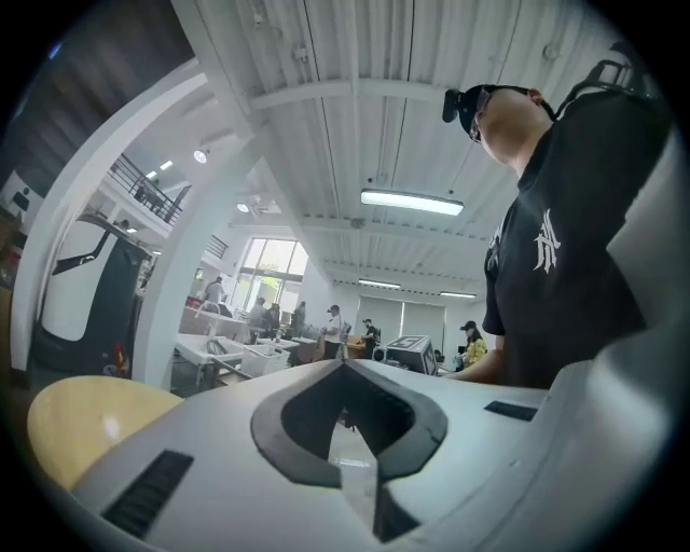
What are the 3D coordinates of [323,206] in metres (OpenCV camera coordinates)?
(-0.328, -1.089, 2.404)

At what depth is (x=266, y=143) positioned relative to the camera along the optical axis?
4.283 ft

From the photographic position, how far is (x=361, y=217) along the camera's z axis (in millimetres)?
2520

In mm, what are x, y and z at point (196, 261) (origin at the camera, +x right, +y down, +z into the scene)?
(-1018, -104, 892)

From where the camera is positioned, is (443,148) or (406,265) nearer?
(443,148)

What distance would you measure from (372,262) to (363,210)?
6.152 ft

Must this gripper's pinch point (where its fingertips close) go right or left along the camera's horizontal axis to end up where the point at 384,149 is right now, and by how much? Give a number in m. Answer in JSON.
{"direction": "right", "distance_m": 0.393}

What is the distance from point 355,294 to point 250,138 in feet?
15.089

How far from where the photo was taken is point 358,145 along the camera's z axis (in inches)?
53.76

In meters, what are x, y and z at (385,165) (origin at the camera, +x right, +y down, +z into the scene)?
(0.446, -1.235, 1.582)

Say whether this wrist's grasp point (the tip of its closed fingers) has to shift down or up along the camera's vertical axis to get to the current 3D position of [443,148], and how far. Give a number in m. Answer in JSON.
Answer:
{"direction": "up", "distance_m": 1.327}

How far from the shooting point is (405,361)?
0.218 m

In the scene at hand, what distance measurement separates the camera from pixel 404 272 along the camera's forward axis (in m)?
4.288

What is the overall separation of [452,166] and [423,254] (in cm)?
207.7

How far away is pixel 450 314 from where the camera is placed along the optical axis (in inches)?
186.13

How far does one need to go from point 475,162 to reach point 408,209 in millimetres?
1075

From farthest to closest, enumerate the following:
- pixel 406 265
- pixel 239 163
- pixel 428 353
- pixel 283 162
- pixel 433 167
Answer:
1. pixel 406 265
2. pixel 283 162
3. pixel 433 167
4. pixel 239 163
5. pixel 428 353

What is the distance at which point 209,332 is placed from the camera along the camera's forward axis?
46.95 inches

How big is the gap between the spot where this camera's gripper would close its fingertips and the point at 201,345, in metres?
1.464

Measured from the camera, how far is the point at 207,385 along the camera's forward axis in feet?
2.488

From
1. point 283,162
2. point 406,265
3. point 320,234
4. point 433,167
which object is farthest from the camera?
point 406,265

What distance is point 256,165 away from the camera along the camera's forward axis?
4.898 feet

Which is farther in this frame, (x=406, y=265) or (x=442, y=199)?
(x=406, y=265)

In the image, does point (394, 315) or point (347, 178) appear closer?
point (347, 178)

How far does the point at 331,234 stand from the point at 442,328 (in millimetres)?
4508

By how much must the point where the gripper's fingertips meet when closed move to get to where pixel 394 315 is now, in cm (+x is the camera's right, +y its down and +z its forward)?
(156.1, 119.7, 494.0)

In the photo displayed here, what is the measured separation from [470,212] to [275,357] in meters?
2.881
